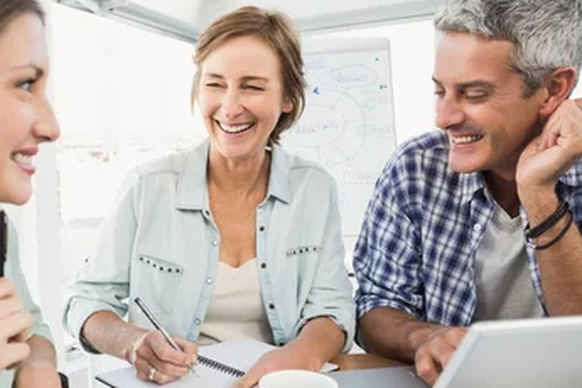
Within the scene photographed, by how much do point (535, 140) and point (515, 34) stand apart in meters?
0.24

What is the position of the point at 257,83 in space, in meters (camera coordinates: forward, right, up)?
(1.53, -0.10, 0.30)

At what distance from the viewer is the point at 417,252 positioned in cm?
151

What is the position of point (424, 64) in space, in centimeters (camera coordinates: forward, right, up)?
(356, 79, 77)

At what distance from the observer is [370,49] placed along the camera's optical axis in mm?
3106

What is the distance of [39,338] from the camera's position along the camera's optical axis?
97cm

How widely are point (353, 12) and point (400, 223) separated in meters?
2.47

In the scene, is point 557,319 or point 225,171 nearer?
point 557,319

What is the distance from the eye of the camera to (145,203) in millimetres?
1433

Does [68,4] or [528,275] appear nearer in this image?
[528,275]

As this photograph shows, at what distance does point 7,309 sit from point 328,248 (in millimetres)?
1016

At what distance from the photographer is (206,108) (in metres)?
1.56

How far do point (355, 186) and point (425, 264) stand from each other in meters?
1.66

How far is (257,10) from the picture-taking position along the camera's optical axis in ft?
5.08

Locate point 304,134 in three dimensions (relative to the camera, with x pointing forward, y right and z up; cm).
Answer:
(315, 7, 33)

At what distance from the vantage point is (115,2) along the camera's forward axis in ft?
10.4

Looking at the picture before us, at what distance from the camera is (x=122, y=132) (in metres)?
3.17

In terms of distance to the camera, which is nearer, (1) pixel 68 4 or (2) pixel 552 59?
(2) pixel 552 59

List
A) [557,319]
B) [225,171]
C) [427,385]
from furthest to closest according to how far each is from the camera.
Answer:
[225,171] → [427,385] → [557,319]

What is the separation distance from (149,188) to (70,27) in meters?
1.84

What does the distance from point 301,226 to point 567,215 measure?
24.3 inches

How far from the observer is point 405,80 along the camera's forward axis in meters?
3.56

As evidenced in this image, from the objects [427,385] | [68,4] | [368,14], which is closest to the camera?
[427,385]
